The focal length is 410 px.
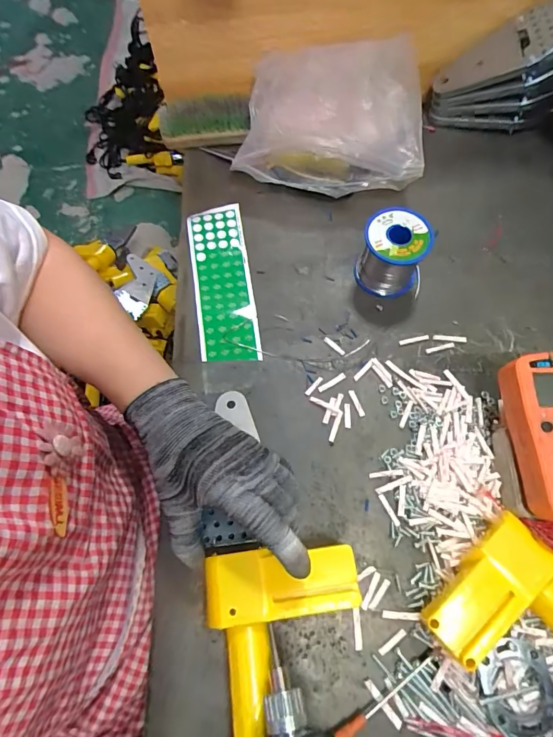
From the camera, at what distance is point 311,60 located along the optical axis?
0.461 metres

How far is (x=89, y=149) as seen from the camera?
5.459 feet

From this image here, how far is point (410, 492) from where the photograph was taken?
0.364 meters

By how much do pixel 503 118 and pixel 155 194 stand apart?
131.6 cm

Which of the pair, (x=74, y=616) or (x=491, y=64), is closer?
(x=74, y=616)

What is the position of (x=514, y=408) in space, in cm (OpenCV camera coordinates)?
(19.3, 3.3, 33.6)

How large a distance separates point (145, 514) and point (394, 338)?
12.26 inches

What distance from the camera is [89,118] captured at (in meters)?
1.658

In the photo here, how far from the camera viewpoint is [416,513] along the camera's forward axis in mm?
359

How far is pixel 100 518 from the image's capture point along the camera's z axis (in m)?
0.316

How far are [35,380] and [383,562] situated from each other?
307 mm

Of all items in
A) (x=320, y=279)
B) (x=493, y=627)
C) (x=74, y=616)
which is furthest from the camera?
(x=320, y=279)

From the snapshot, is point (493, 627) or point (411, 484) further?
point (411, 484)

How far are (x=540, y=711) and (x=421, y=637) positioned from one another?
88 mm

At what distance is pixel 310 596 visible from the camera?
29.8 cm

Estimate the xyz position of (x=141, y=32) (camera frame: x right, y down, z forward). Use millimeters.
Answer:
(-538, -1338, 1639)

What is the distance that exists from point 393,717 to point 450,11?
0.695 metres

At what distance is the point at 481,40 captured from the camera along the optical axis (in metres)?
0.491

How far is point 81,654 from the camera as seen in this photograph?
0.294m

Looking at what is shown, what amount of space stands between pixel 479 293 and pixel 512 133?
237 mm

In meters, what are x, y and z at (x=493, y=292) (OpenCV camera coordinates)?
(0.239, -0.084, 0.454)

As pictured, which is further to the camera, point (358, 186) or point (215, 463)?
point (358, 186)

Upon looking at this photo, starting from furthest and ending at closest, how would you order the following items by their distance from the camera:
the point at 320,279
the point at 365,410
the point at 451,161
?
the point at 451,161 → the point at 320,279 → the point at 365,410
